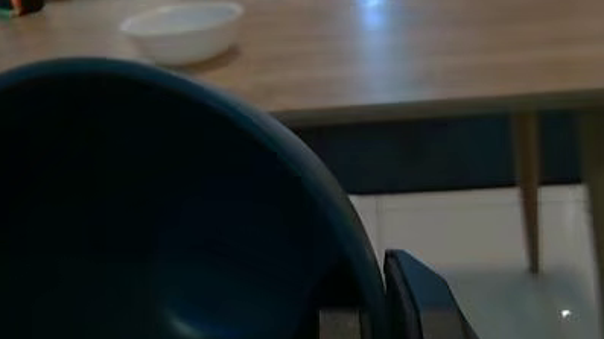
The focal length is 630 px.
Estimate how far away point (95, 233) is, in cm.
14.5
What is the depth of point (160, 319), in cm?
15.2
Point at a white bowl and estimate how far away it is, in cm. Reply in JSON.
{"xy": [168, 41], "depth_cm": 74.7}
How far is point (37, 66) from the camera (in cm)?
9.6
